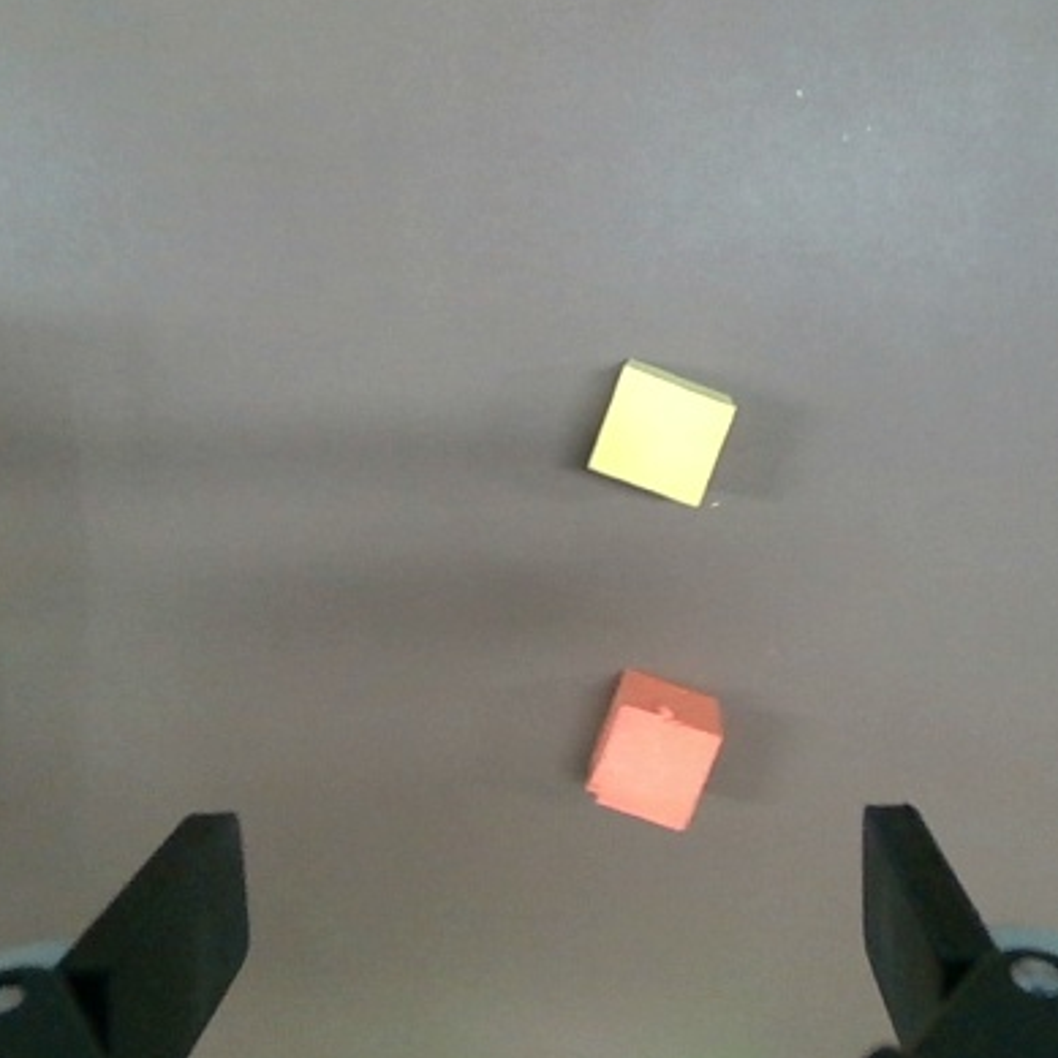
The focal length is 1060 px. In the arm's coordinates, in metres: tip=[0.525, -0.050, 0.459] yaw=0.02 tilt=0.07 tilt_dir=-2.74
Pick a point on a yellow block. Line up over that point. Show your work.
Yellow block: pixel (664, 428)
Going straight down, the gripper lands at: (645, 445)
Error right in the picture ≈ 0.010 m
Error up in the picture ≈ 0.009 m
Picture right, in the arm's axes = (cos(yaw), sin(yaw)) = (cos(0.02), sin(0.02)) = (1.000, 0.020)
Picture up, in the arm's axes = (-sin(yaw), cos(yaw)) = (-0.020, 1.000)
Move = error right · picture right + error up · picture up = 0.010 · (1.000, 0.020) + 0.009 · (-0.020, 1.000) = (0.010, 0.009) m
New position = tip + move = (0.525, -0.050) + (0.010, 0.009) = (0.535, -0.041) m
Distance to move = √(0.010² + 0.009²) = 0.013 m
Lined up to begin with (within 0.02 m)? 0.013 < 0.02, so yes
